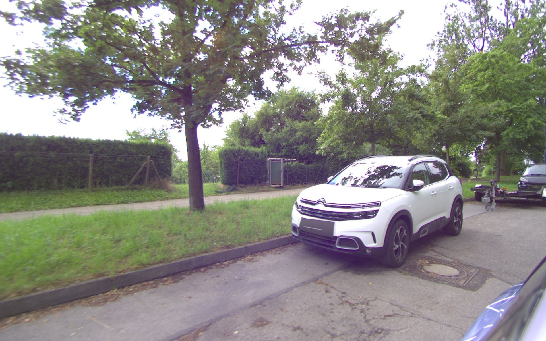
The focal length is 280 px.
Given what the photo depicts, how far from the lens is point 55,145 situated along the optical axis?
11390 millimetres

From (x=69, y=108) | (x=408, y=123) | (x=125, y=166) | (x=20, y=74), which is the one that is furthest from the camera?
(x=125, y=166)

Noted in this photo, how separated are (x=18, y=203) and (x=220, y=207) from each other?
7623 mm

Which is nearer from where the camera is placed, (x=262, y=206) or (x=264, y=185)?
(x=262, y=206)

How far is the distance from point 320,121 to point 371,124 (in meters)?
2.24

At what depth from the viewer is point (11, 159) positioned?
10462mm

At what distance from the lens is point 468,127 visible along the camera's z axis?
14858 mm

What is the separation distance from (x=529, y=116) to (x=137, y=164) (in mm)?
23323

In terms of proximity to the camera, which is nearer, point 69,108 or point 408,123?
point 69,108

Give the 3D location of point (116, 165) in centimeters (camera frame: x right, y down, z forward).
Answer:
(-696, -7, 1285)

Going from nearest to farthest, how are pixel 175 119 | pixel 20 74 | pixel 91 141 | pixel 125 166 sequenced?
pixel 20 74 → pixel 175 119 → pixel 91 141 → pixel 125 166

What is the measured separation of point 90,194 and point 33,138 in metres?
2.89

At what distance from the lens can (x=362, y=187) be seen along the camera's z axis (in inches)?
178

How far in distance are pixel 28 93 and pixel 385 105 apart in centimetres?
1014

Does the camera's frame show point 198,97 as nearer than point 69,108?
Yes

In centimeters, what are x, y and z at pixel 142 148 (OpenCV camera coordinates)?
(-616, -87, 1365)

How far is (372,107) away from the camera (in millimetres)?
12164

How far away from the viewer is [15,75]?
4.85 metres

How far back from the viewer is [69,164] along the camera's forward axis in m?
11.6

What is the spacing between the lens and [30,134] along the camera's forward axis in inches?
431

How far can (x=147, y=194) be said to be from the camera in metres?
12.6

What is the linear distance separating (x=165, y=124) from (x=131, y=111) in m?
1.84

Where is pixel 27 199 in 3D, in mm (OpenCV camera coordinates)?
(-8593, 1113, 10013)
